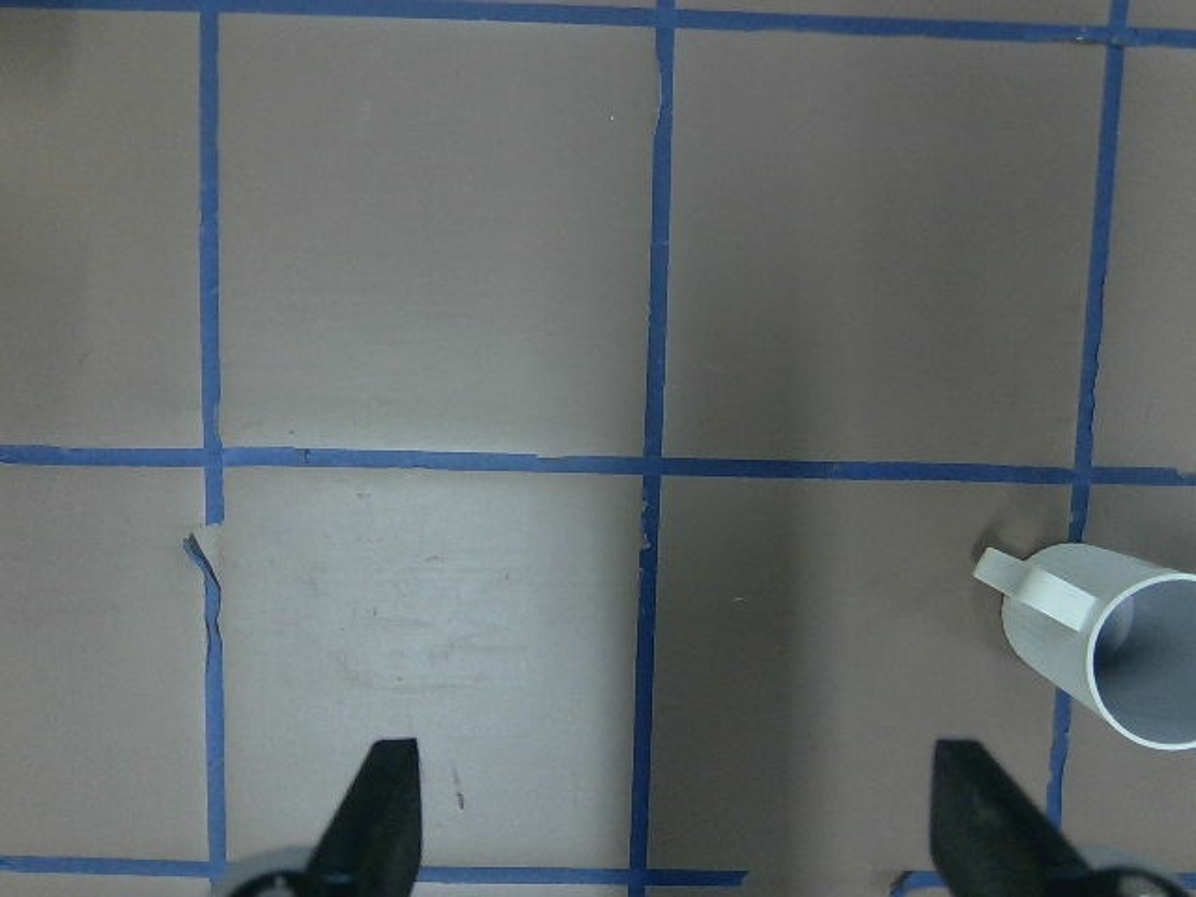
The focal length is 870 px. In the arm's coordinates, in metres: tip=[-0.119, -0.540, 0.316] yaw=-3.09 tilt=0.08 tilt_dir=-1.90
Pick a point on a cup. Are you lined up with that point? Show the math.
Cup: pixel (1097, 617)
Spot straight below the gripper: (614, 530)
Error right in the image ≈ 0.218 m
Error up in the image ≈ -0.032 m
Image right, in the arm's axes = (cos(yaw), sin(yaw)) = (cos(-3.09), sin(-3.09)) = (-0.999, -0.052)
Image up, in the arm's axes = (-sin(yaw), cos(yaw)) = (0.052, -0.999)
Move = error right × image right + error up × image up = 0.218 × (-0.999, -0.052) + (-0.032) × (0.052, -0.999) = (-0.219, 0.021) m
Goal = tip + move = (-0.119, -0.540) + (-0.219, 0.021) = (-0.338, -0.519) m
Distance to move = √((-0.219)² + 0.021²) = 0.220 m
Lined up (within 0.02 m)? 0.220 ≥ 0.02, so no
